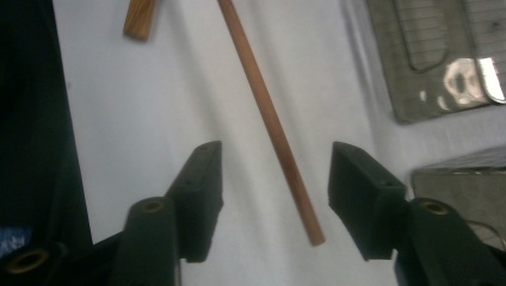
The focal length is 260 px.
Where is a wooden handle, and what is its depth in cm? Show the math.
Location: (136, 29)
Edges: (127, 16), (150, 20)
Size in the image = √((150 − 127)² + (20 − 16)²) = 23 px
Physical size ≈ 1.6 cm
Depth = focal length × physical size / size in the image = 260 × 1.6 / 23 = 18.1 cm
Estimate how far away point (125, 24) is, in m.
0.180
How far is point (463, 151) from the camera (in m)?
0.226
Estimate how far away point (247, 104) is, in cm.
19.8
